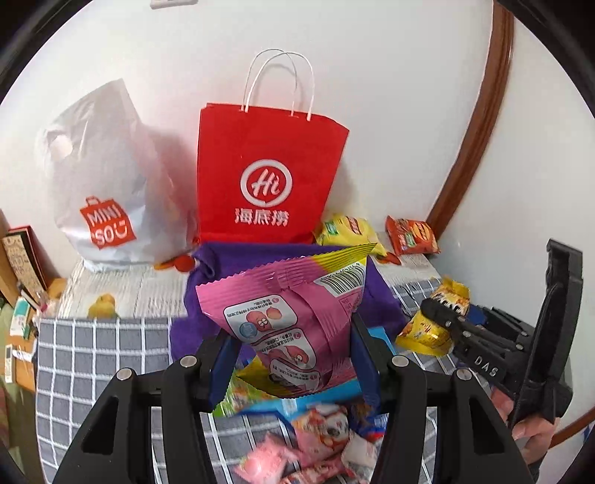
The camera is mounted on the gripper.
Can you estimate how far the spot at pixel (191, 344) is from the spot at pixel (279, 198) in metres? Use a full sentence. The vector from the spot at pixel (279, 198) to the spot at pixel (191, 344) has a length of 0.265 m.
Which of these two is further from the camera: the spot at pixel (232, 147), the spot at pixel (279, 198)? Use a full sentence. Of the two, the spot at pixel (232, 147) and the spot at pixel (279, 198), the farther is the spot at pixel (279, 198).
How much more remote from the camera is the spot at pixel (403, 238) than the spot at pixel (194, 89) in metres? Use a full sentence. The spot at pixel (403, 238) sits deeper in the scene than the spot at pixel (194, 89), by 0.283 m.
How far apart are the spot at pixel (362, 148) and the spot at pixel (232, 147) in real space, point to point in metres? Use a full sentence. Taking depth into account, the spot at pixel (362, 148) and the spot at pixel (232, 147) are 0.304 m apart.
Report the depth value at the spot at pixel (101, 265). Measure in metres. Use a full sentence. The estimated depth of the spot at pixel (101, 265) from the camera is 0.313 m.
